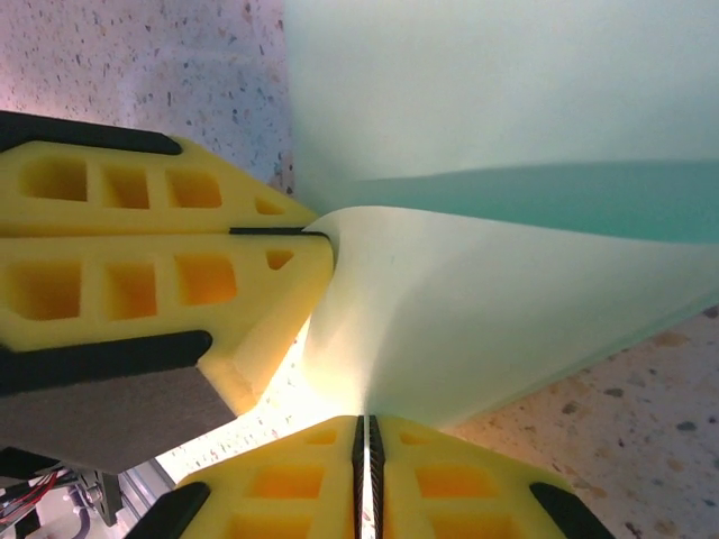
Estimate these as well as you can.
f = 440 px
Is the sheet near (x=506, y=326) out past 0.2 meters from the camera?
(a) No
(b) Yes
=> (a) No
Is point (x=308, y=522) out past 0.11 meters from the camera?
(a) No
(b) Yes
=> (a) No
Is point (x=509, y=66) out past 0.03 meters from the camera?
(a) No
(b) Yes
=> (b) Yes
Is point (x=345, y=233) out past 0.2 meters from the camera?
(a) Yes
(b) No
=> (b) No
